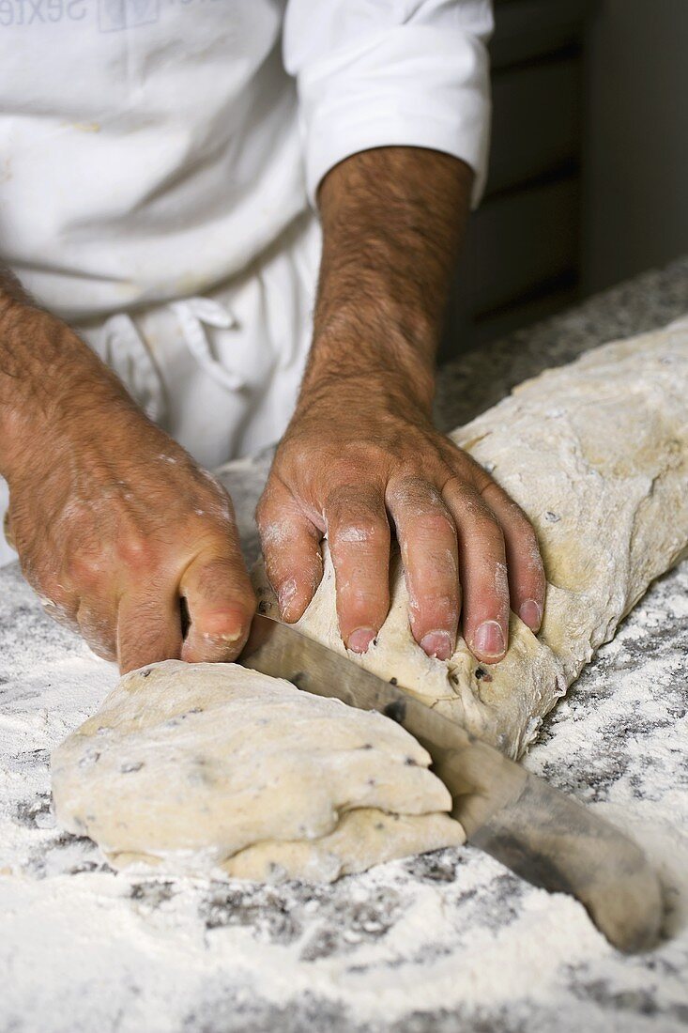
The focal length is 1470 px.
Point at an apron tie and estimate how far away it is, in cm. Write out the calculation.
Pixel: (199, 340)
Opposite edges: (189, 298), (230, 391)
Apparent size = √((230 − 189)² + (391 − 298)²) = 102 px
Physical size ≈ 7.6 cm
Depth = focal length × physical size ÷ apparent size = 1470 × 7.6 ÷ 102 = 109.5 cm
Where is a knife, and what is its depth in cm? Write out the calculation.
Pixel: (489, 794)
Opposite edges: (253, 620), (659, 920)
Apparent size = √((659 − 253)² + (920 − 620)²) = 505 px
Physical size ≈ 23.6 cm
Depth = focal length × physical size ÷ apparent size = 1470 × 23.6 ÷ 505 = 68.7 cm
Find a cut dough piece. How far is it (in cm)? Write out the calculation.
Pixel: (245, 778)
Opposite edges: (53, 756), (450, 803)
Apparent size = √((450 − 53)² + (803 − 756)²) = 400 px
Physical size ≈ 18.7 cm
Depth = focal length × physical size ÷ apparent size = 1470 × 18.7 ÷ 400 = 68.7 cm
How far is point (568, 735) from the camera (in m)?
0.78
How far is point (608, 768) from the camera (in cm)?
75.4
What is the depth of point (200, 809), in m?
0.68
